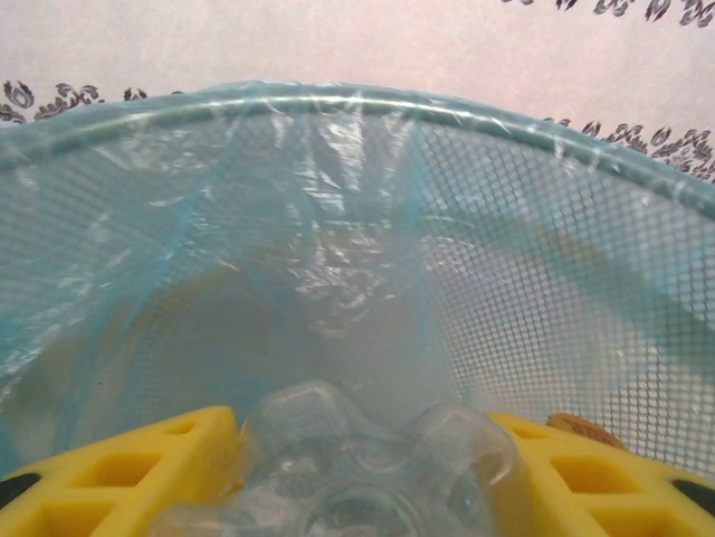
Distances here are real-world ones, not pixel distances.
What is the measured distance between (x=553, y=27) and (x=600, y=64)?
1.79 inches

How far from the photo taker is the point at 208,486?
0.079 meters

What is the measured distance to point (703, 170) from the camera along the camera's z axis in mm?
351

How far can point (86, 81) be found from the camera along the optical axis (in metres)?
0.239

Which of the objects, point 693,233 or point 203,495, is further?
point 693,233

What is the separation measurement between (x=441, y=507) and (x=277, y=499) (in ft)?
0.084

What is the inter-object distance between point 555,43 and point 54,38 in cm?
27.9

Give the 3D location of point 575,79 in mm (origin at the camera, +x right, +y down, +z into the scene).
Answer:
(146, -124, 281)

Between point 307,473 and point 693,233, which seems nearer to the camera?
point 307,473

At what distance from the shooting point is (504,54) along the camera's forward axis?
0.863ft

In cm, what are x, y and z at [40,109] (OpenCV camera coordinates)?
(-17.5, -9.2, 24.5)

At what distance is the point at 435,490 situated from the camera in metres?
0.070

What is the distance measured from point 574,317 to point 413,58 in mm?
177

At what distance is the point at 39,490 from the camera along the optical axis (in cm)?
6.1

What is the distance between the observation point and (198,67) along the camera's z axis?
243mm

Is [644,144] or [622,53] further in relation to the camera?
[644,144]

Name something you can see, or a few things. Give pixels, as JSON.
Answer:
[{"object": "bin", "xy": [335, 101]}, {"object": "clear bottle", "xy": [369, 442]}]

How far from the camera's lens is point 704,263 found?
0.434 ft
